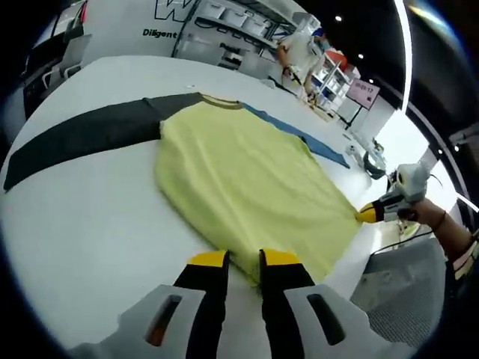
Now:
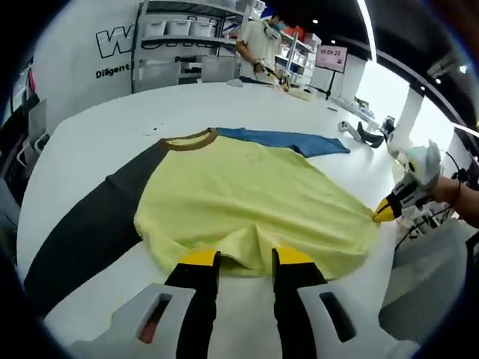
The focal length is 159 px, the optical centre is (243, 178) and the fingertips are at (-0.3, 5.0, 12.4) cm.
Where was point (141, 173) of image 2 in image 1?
[174, 105]
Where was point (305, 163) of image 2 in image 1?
[308, 153]
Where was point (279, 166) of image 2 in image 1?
[286, 145]
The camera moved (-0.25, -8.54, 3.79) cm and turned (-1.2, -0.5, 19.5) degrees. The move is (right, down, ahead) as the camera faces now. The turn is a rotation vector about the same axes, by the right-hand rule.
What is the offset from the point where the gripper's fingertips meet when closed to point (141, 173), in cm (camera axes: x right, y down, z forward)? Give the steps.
Same point in image 1: (174, 105)
Lens distortion: too large to triangulate
Depth by eye ≈ 22.1 cm
Right of the camera ≈ -16.7 cm
Down from the camera ≈ -0.8 cm
Offset = (right, down, depth) - fingertips = (-16.7, -0.8, 22.1) - (-0.3, 5.0, 12.4) = (-16.4, -5.8, 9.7) cm
If I closed now, would that point be between the fingertips? no
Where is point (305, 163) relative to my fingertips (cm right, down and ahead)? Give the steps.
Same point in image 1: (308, 153)
Lens distortion: too large to triangulate
Depth by eye ≈ 31.3 cm
Right of the camera ≈ 13.0 cm
Down from the camera ≈ -3.2 cm
Offset = (right, down, depth) - fingertips = (13.0, -3.2, 31.3) - (-0.3, 5.0, 12.4) = (13.3, -8.2, 18.9) cm
If I closed now, would that point be between the fingertips? no
